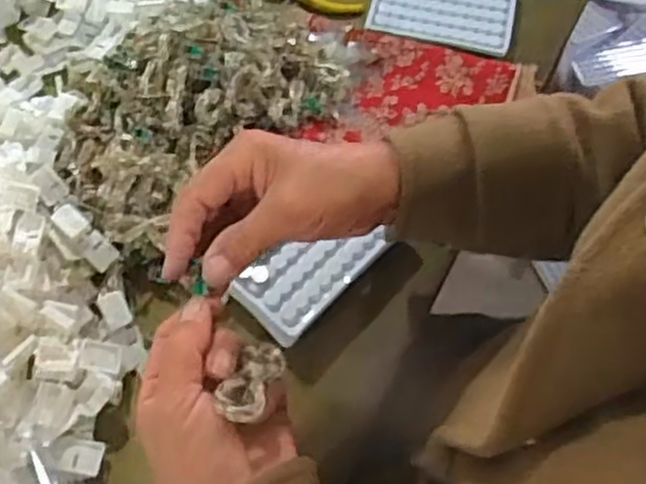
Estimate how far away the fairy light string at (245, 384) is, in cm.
36.5
